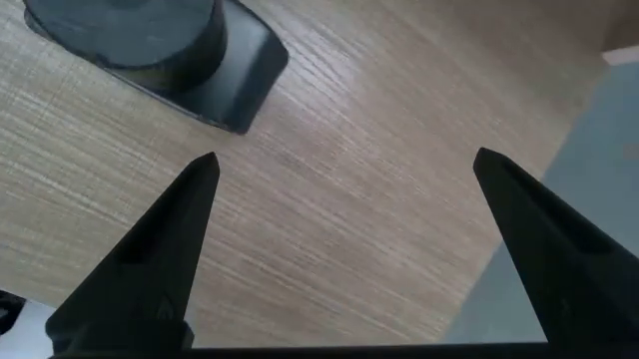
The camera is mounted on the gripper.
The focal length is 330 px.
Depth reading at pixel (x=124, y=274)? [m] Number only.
0.070
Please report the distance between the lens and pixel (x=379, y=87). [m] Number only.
0.217
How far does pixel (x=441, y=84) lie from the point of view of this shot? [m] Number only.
0.229
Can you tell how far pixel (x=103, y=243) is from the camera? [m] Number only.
0.193
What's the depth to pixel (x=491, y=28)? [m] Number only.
0.232
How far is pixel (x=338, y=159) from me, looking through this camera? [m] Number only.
0.219
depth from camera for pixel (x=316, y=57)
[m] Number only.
0.204
